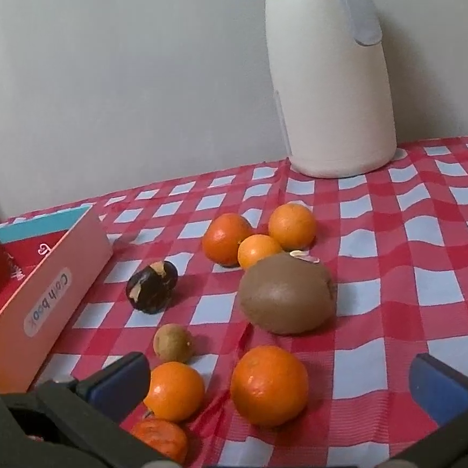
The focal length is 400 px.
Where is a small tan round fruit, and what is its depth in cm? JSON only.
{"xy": [172, 342], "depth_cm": 22.7}
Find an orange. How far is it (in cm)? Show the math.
Pixel: (268, 381)
Edges: (268, 345), (268, 427)
Apparent size = 427 - 345 = 82 px
True size ≈ 4.0 cm
Depth = focal length * true size / apparent size = 400 * 4.0 / 82 = 19.5 cm
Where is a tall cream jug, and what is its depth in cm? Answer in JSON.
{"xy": [328, 68], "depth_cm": 36.3}
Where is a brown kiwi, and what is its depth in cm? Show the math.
Pixel: (286, 293)
Edges: (239, 294), (335, 294)
Apparent size = 335 - 239 = 96 px
True size ≈ 5.8 cm
Depth = focal length * true size / apparent size = 400 * 5.8 / 96 = 24.2 cm
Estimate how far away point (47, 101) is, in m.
0.549
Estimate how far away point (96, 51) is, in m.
0.499
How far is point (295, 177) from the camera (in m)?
0.452
